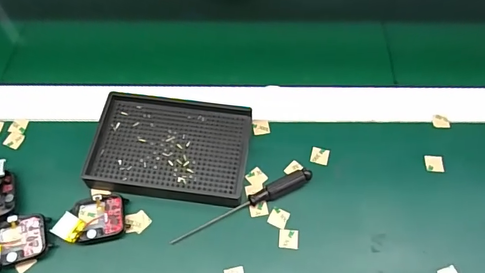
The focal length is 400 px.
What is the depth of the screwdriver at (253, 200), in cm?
34.3
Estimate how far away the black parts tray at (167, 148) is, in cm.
36.6
